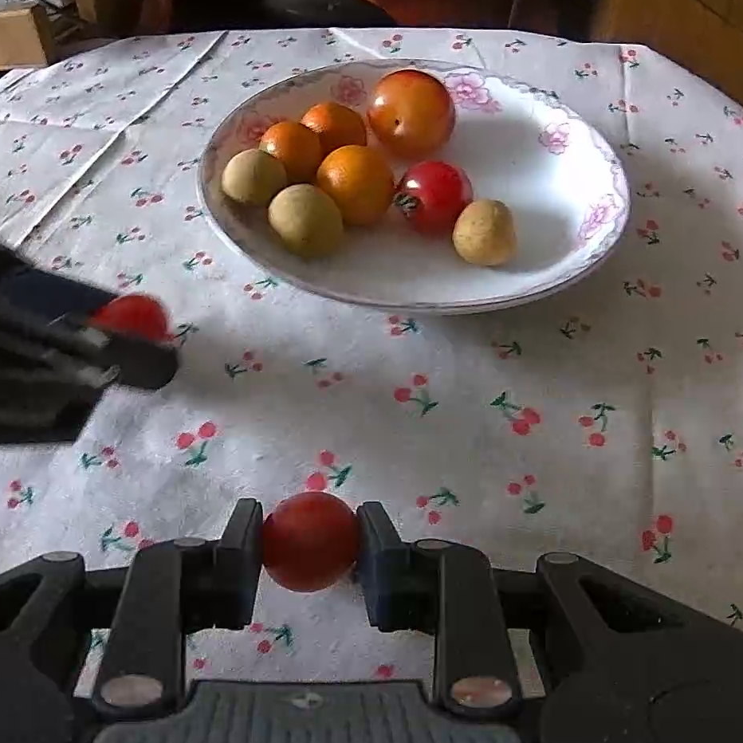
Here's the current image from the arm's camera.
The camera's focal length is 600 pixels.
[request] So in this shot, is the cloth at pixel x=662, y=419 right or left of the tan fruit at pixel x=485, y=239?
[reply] right
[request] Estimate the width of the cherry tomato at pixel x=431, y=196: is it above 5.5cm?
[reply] no
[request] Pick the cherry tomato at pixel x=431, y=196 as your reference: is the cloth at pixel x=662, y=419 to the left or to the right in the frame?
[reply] right
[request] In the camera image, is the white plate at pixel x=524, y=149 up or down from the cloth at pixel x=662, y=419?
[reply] up
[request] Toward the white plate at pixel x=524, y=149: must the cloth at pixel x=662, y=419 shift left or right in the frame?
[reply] left
